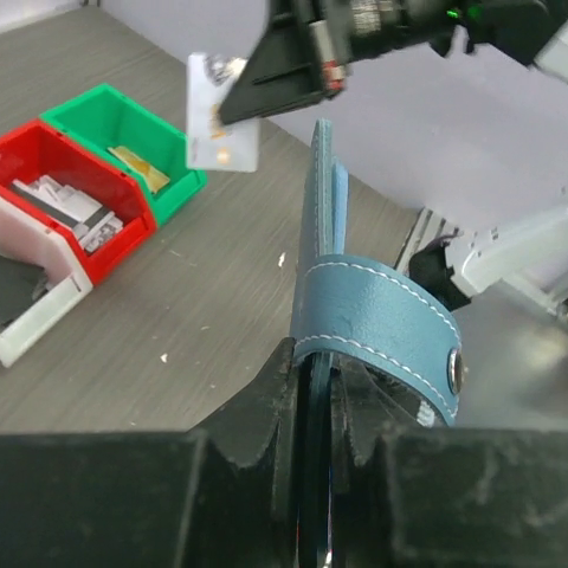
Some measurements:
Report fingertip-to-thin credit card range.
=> ~28.2 cm
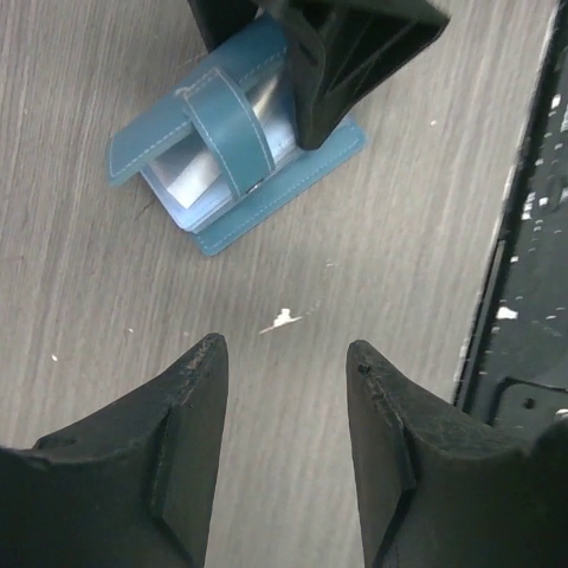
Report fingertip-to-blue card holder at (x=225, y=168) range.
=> ~8.3 cm
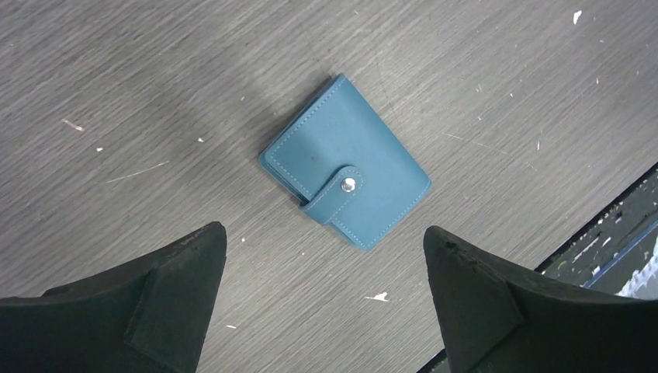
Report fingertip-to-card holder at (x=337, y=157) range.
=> ~7.7 cm
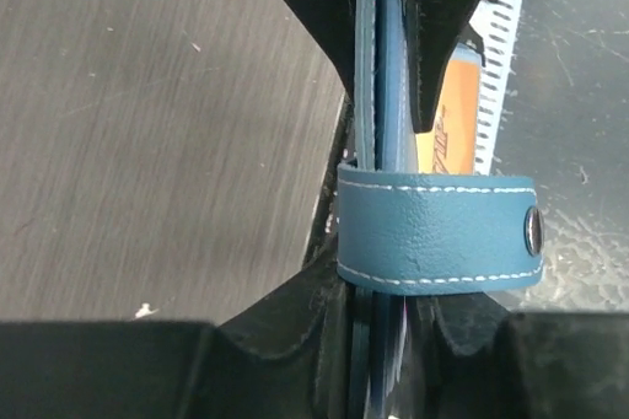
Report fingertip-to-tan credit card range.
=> ~6.7 cm
